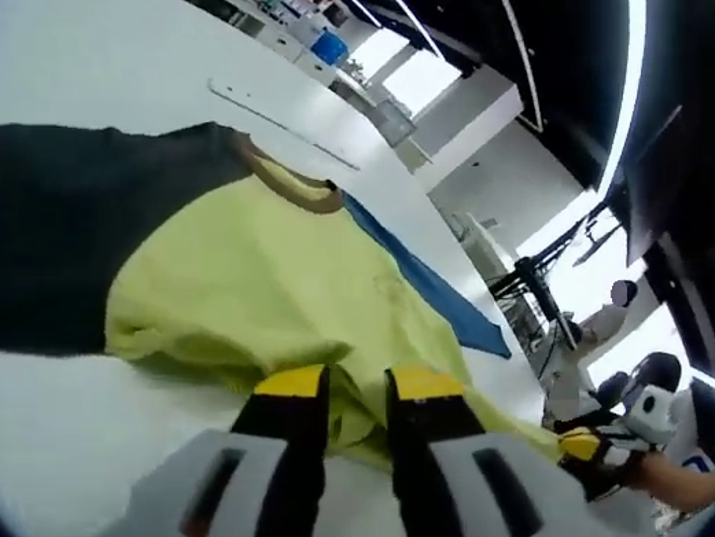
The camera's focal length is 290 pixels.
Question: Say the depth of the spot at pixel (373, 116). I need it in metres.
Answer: 2.509 metres.

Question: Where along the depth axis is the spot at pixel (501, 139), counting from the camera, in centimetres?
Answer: 448.2 centimetres.

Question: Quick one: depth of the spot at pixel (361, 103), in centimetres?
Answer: 280.3 centimetres.

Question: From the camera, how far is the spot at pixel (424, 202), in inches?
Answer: 31.1 inches.

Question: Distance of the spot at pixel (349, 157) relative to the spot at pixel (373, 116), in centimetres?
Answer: 238.5 centimetres.

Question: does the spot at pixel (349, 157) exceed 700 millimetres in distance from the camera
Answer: Nope.

